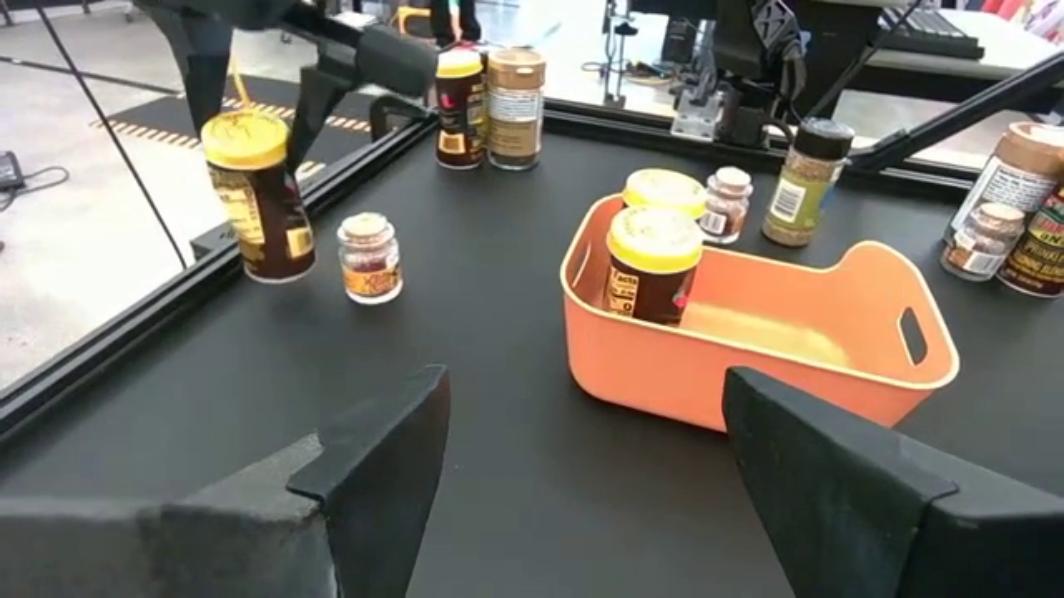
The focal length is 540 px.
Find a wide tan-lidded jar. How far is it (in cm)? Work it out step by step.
Pixel: (516, 63)
Edge pixels: (516, 49), (516, 168)
Span in pixels = 168 - 49 = 119 px
Real span ≈ 11.8 cm
Depth = focal length × real span / span in pixels = 540 × 11.8 / 119 = 53.5 cm
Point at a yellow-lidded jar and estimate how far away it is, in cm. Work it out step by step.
Pixel: (652, 238)
Edge pixels: (611, 263), (695, 268)
Span in pixels = √((695 - 611)² + (268 - 263)²) = 84 px
Real span ≈ 4.3 cm
Depth = focal length × real span / span in pixels = 540 × 4.3 / 84 = 27.6 cm
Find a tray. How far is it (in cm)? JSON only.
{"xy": [852, 341], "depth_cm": 36.2}
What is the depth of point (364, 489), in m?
0.07
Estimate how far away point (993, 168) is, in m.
0.47
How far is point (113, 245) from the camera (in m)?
1.92
